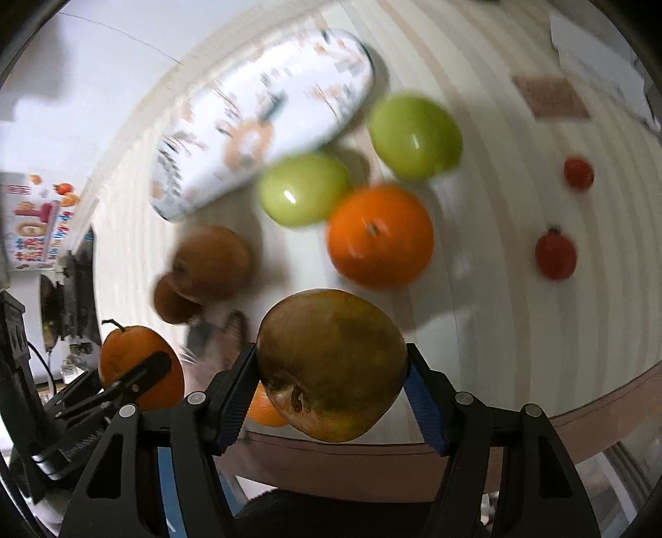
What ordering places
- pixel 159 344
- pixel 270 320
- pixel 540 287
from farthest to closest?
pixel 159 344 → pixel 540 287 → pixel 270 320

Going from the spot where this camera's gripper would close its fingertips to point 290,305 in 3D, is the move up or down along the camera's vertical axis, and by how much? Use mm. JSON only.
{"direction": "up", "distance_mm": 27}

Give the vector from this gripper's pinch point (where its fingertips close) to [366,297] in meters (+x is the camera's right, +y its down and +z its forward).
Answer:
(0.023, -0.026, 0.041)

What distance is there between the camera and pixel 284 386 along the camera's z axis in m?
0.089

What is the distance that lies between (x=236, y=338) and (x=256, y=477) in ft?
0.547

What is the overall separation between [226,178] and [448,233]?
0.624 ft

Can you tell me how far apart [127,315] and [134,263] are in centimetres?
8.8

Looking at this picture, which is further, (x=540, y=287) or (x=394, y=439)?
(x=394, y=439)

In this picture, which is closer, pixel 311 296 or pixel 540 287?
pixel 311 296

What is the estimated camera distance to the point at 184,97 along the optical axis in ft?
0.871

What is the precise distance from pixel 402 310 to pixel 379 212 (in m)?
0.070

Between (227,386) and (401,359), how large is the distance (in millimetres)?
64

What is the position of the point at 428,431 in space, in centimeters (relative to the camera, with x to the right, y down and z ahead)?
(3.3, 5.0, 7.0)

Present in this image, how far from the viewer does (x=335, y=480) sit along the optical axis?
7.07 inches

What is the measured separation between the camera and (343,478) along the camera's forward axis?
6.94 inches

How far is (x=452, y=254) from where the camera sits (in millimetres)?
147

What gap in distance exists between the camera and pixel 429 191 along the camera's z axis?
0.497ft

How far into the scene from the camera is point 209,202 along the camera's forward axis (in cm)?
22.7

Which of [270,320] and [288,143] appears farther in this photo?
[288,143]

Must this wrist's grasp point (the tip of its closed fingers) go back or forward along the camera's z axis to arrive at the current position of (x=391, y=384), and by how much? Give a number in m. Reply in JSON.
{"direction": "back", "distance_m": 0.043}

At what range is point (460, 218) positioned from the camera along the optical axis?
14.5 centimetres

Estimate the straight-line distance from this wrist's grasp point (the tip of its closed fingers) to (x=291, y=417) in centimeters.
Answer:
4.5

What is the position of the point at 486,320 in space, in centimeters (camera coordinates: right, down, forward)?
(9.9, 2.5, 13.9)

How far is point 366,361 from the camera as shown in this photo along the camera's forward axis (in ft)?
0.273

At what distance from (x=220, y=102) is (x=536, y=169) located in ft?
0.995

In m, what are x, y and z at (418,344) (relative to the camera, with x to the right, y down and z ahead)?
(0.058, 0.041, 0.156)

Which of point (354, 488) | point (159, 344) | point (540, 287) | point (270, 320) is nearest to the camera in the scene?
point (270, 320)
